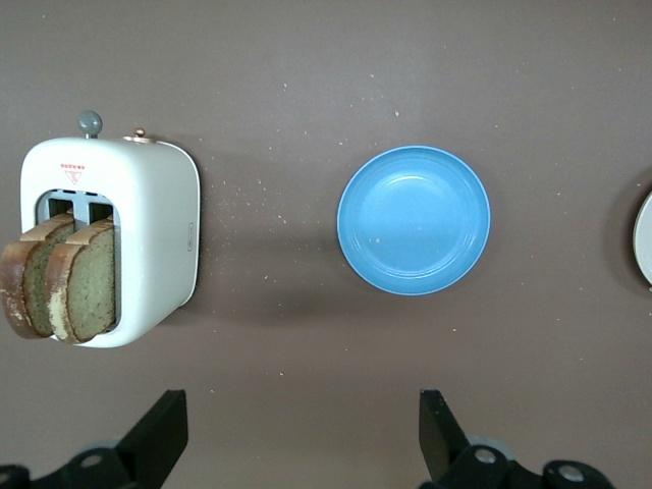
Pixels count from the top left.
**Ignore everything else; how wide is the blue plate?**
~7.8 inches

**Compute the real length of the slice at column 79, row 275.**
~4.0 inches

**What is the distance between the slice at column 79, row 275 and the blue plate at column 413, row 214, measured point to point?**
~15.3 inches

**camera to the slice at column 79, row 275 distance pls**
~13.8 inches

